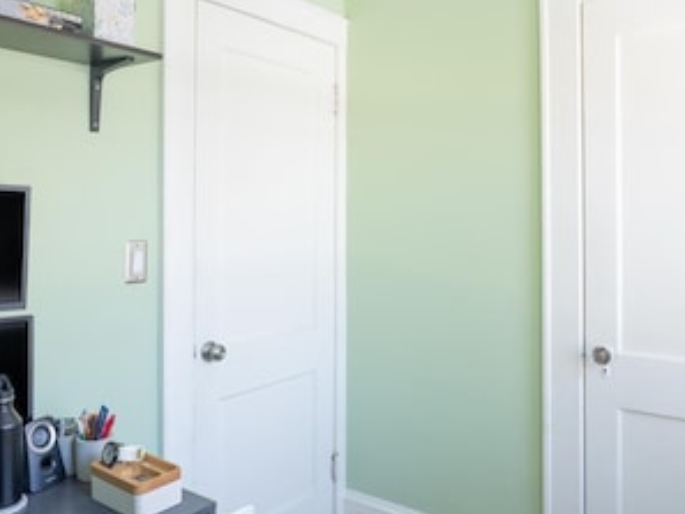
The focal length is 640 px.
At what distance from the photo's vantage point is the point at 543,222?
7.22 ft

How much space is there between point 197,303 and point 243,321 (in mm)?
225

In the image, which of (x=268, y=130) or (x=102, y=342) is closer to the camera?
(x=102, y=342)

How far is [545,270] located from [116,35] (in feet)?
5.03

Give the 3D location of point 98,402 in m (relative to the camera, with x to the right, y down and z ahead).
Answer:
(-0.70, 0.41, 1.90)

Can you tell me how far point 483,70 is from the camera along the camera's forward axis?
7.64 feet

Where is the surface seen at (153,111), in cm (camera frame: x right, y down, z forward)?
(-59, -46, 199)

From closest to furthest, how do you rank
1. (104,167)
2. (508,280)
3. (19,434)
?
1. (19,434)
2. (104,167)
3. (508,280)

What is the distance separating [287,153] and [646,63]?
4.22 ft

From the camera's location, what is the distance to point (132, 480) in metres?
1.47

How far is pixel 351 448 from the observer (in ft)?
9.18

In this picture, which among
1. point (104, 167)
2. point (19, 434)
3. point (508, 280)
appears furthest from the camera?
point (508, 280)

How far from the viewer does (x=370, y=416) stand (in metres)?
2.73

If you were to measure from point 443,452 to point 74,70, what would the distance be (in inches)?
73.5

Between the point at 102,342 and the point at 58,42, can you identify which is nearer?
the point at 58,42

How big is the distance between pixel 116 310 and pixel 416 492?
1408 mm

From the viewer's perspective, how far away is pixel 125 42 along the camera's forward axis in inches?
67.4

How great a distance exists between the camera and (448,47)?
2413 millimetres

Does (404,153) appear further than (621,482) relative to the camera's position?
Yes

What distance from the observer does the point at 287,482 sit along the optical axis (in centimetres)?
255

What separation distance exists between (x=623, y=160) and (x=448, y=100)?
696mm

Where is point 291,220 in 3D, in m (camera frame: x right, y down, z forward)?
(-0.19, -0.15, 2.49)

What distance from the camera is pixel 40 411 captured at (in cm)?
178
